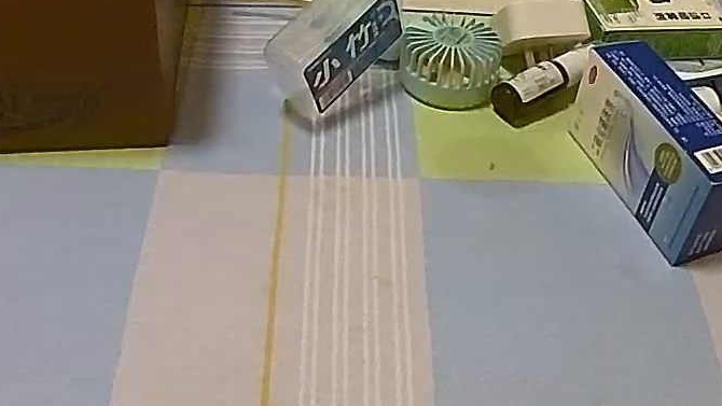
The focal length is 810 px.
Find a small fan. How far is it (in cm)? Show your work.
Position in the image: (453, 65)
Edges: (399, 64), (501, 64)
Size in the image = 501 - 399 = 102 px
Real size ~ 6.3 cm
Depth = focal length * real size / size in the image = 810 * 6.3 / 102 = 50.0 cm
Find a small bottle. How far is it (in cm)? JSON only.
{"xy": [533, 92], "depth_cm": 48.0}
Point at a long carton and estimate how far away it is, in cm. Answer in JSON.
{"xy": [668, 151], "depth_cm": 40.5}
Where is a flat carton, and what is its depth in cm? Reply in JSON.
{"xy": [657, 16], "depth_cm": 54.5}
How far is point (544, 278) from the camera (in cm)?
41.3
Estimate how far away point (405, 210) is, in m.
0.433
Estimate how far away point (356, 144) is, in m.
0.464
